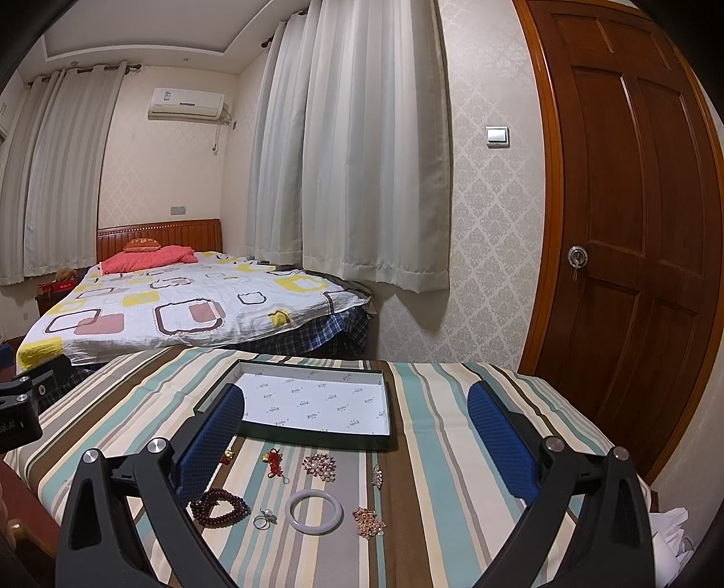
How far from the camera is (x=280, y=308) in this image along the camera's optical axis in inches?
41.04

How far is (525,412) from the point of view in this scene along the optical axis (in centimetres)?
46.3

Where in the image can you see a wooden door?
[634,249]

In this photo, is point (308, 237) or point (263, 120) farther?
point (263, 120)

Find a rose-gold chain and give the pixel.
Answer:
(369,523)

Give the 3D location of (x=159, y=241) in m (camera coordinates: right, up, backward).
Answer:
(-1.905, 0.666, -2.181)

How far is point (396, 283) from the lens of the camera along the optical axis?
3.649ft

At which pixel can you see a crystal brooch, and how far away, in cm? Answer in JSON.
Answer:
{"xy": [319, 466], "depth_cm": 34.4}

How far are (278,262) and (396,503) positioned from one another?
1476 millimetres

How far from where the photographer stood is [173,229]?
228.4 centimetres

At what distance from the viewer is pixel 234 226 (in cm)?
248.0

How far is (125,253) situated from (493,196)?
261.2cm

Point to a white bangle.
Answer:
[316,511]

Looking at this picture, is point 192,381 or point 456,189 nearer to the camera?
point 192,381

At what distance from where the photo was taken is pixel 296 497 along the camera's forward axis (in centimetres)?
29.0

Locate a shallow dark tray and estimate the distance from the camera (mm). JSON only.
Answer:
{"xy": [294, 437], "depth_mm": 385}

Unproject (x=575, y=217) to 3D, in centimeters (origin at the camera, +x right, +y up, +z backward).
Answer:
(68.8, 28.5, -61.9)

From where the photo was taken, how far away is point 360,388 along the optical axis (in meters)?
0.563

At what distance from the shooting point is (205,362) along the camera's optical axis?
612 millimetres

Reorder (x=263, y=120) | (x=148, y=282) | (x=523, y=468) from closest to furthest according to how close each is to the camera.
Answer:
(x=523, y=468), (x=148, y=282), (x=263, y=120)

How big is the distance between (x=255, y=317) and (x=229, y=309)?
0.112 m

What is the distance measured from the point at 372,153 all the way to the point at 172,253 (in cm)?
187.7
